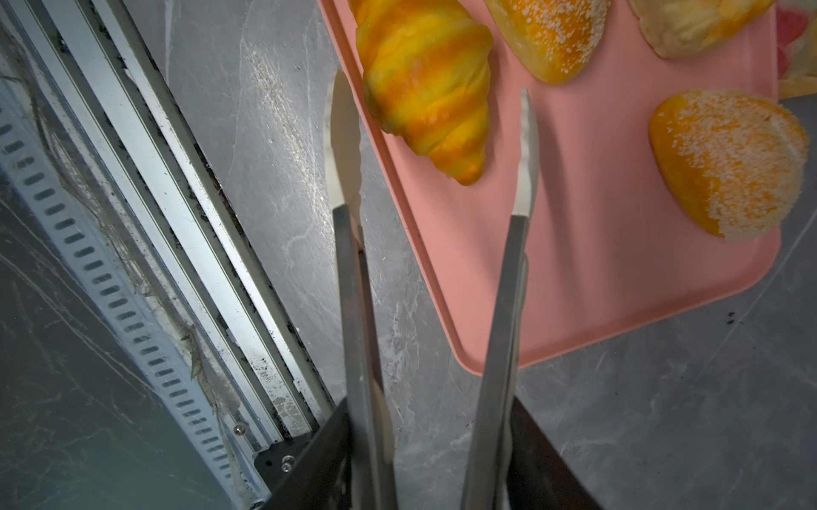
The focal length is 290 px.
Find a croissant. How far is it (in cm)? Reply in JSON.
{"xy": [424, 46], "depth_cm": 15.2}
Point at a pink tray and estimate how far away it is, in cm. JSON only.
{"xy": [625, 264], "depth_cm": 23.8}
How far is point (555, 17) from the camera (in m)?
0.15
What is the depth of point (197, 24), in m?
0.19
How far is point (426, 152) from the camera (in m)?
0.19
